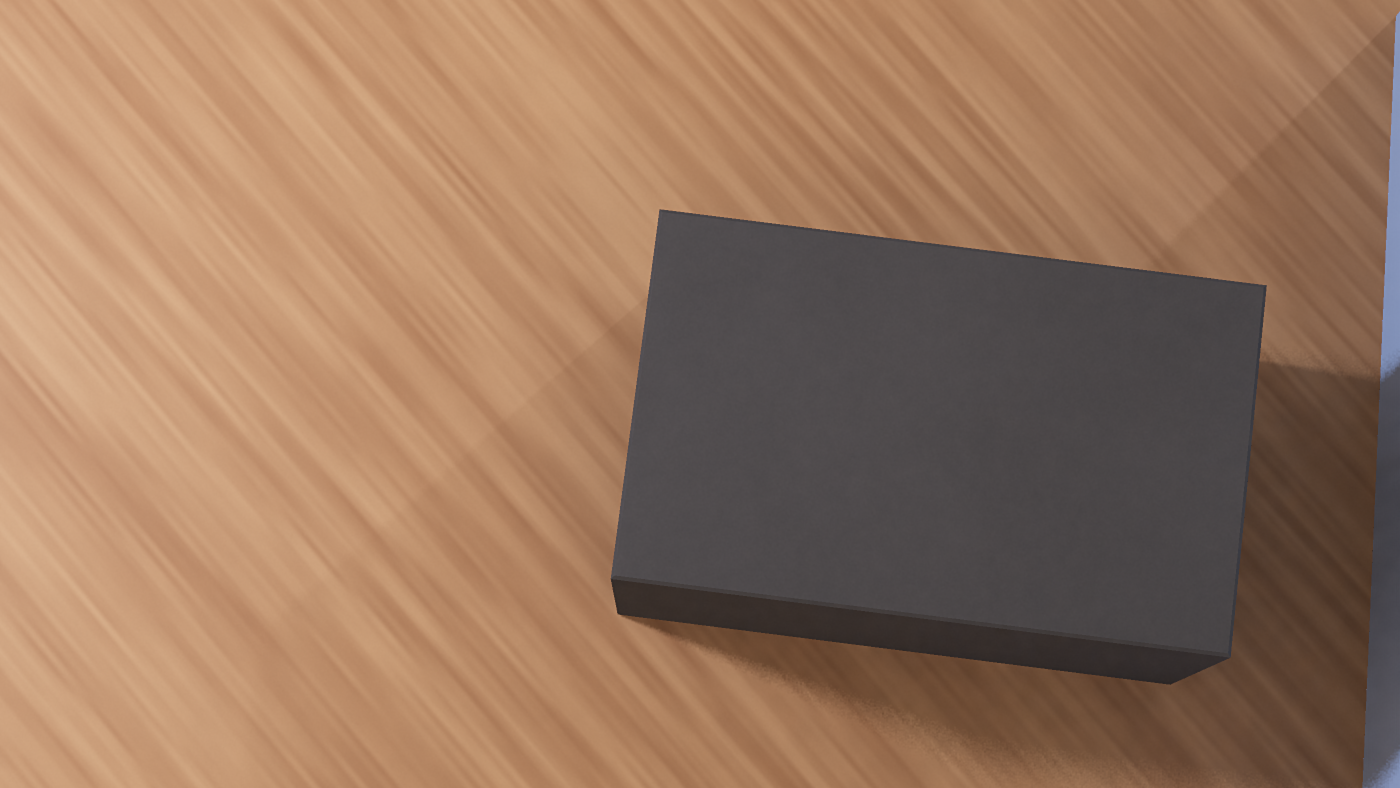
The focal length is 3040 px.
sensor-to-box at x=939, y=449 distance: 67cm
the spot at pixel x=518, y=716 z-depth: 74cm
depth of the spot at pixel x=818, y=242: 68cm
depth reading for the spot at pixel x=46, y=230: 76cm
